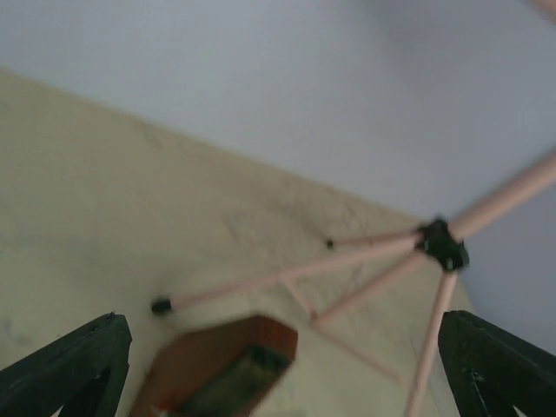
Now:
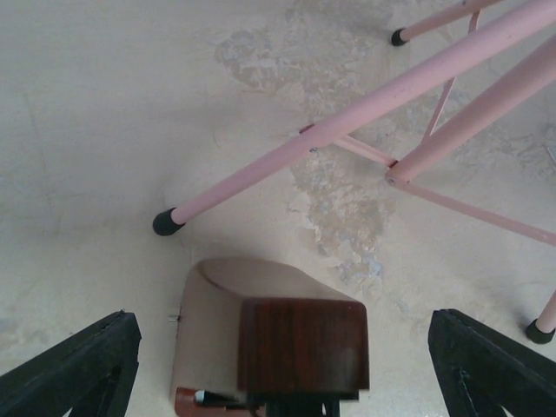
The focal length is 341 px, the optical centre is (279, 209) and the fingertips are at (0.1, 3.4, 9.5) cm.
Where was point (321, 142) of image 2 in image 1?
[272, 283]
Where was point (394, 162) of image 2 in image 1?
[315, 314]
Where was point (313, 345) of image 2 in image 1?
[278, 335]
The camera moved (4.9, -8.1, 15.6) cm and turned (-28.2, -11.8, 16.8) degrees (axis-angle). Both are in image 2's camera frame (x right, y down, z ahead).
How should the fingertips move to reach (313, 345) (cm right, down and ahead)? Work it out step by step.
Same point in image 1: (278, 335)
Lens distortion: small
With the camera's turn undone = (278, 335) rotated by (28.2, 11.8, -16.8) degrees = (359, 149)
Disparity in y = 149 − 345 = -196 px
Pixels from centre = 149 − 209 = -60 px
Depth = (focal length × move down − pixels from centre × move ahead) / disparity = (341 × (-8.1) − (-60) × 15.6) / (-196) = (-2762.1 − (-936)) / (-196) = -1826.1 / (-196) = 9.3 cm
Right of the camera = (x − centre x) × depth / focal length = (313 − 279) × 9.3 / 341 = 0.9 cm
Down from the camera = (y − centre y) × depth / focal length = (345 − 209) × 9.3 / 341 = 3.7 cm
From the fingertips = (right, down, depth) − fingertips = (0.9, 3.7, 9.3) − (0.1, 3.4, 9.5) = (0.8, 0.3, -0.2) cm
Is that point where the fingertips would close? yes
